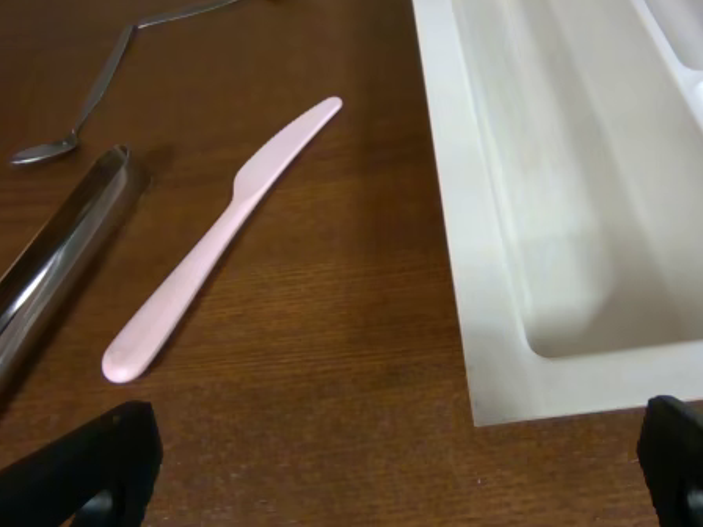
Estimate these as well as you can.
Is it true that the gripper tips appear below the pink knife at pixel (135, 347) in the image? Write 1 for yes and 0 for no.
1
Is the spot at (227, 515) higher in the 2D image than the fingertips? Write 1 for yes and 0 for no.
0
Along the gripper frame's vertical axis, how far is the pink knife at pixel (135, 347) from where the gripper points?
6.2 cm down
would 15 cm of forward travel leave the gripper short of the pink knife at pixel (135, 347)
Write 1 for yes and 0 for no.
0
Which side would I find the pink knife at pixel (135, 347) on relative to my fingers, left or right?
left
